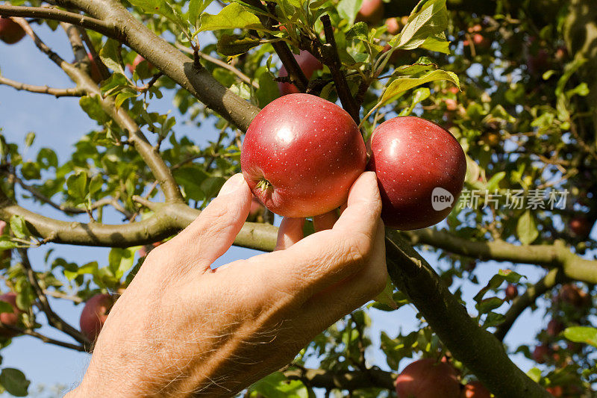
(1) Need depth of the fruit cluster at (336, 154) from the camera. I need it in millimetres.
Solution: 438 millimetres
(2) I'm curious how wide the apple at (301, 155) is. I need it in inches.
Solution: 2.9 inches
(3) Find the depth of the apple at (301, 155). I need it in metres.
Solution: 0.438 metres
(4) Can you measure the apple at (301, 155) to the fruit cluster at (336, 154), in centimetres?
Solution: 2.1 centimetres
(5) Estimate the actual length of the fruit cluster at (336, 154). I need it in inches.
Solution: 5.4 inches
